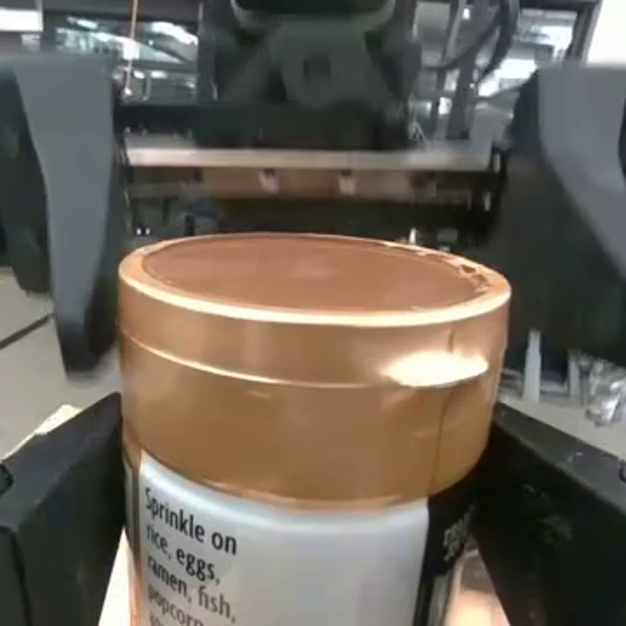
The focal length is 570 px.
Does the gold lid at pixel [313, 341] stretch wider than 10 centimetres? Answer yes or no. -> No
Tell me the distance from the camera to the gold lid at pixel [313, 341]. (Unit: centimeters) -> 6.5 centimetres
